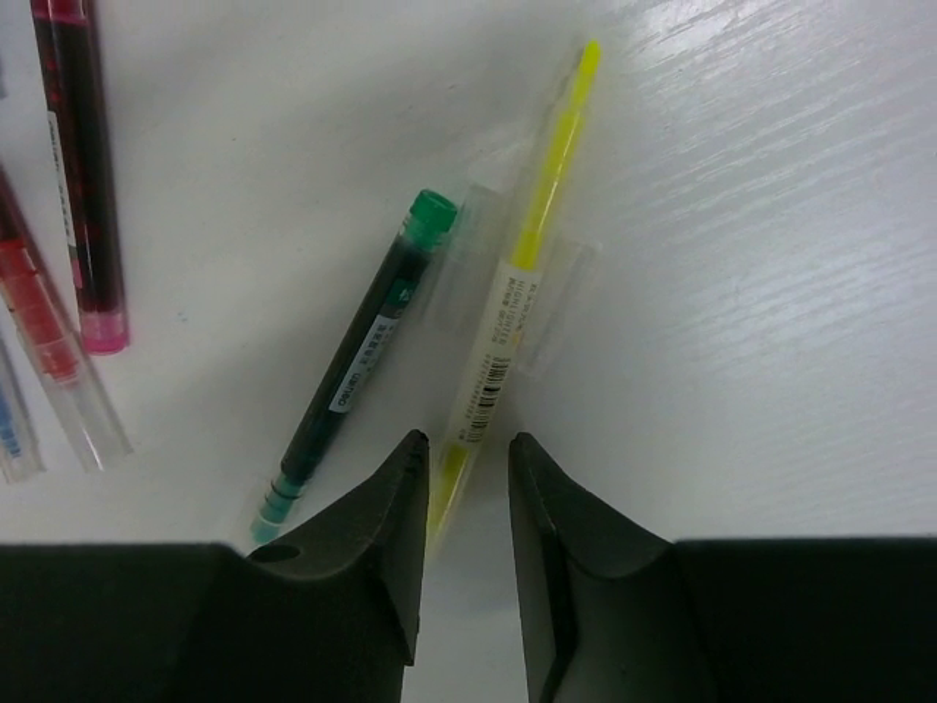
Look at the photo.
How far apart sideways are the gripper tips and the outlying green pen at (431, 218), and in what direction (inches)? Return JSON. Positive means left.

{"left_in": 0.3}

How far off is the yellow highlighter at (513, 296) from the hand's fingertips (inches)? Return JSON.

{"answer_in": 1.7}

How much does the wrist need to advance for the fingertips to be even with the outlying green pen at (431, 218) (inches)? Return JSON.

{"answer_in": 0.8}

